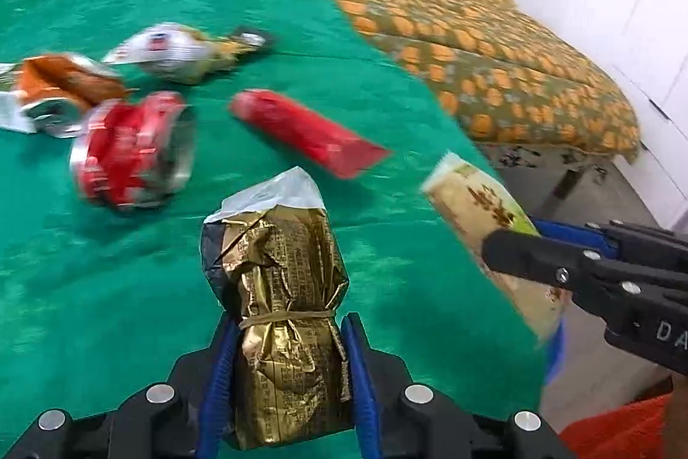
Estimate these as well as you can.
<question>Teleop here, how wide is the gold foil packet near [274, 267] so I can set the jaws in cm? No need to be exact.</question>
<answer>4</answer>
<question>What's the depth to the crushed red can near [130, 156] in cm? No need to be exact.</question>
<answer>17</answer>
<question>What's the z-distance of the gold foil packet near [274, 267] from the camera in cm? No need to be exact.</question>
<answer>11</answer>
